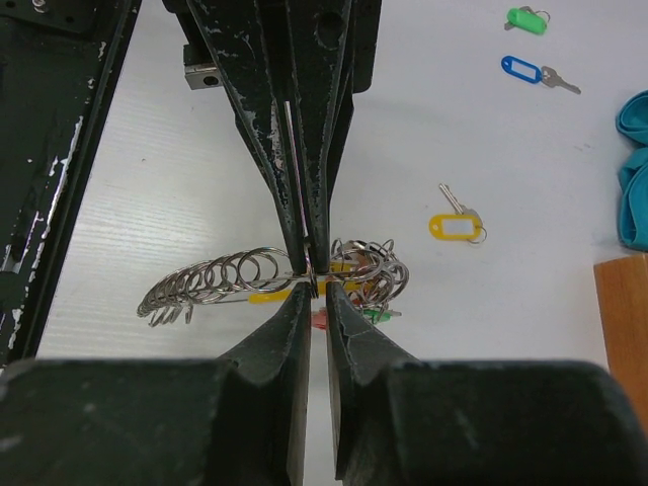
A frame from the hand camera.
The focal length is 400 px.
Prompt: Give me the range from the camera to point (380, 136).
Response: Approximately 354mm.

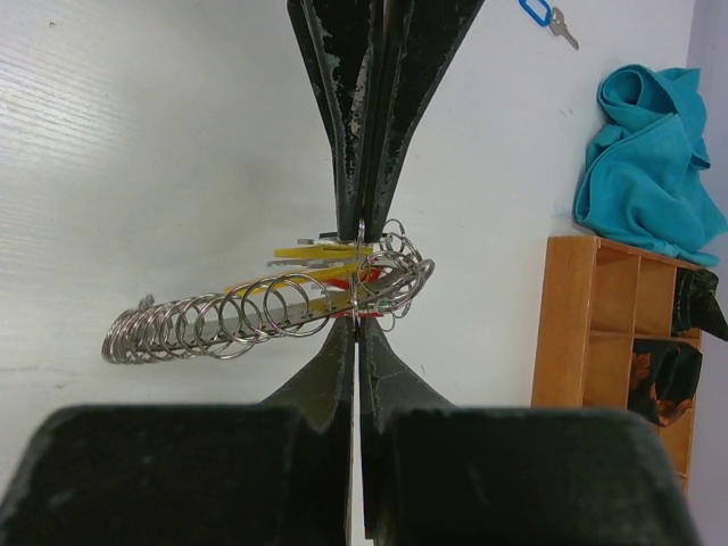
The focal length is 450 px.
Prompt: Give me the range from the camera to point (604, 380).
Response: Approximately 460mm.

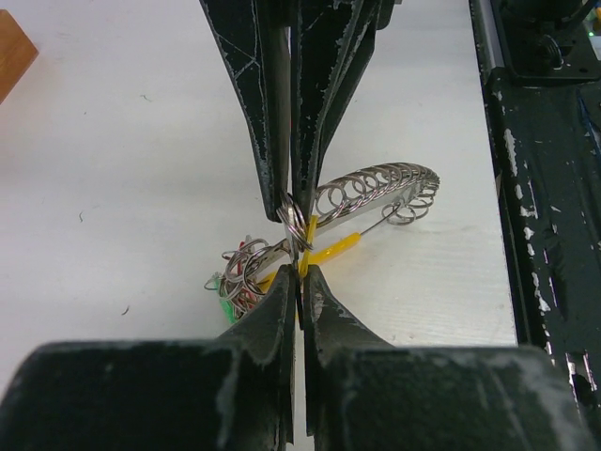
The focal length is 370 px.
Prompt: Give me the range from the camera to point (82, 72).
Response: Approximately 380mm.

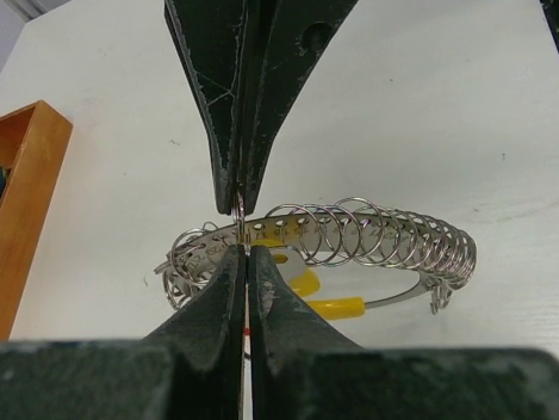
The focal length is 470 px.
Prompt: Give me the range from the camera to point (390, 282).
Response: Approximately 279mm.

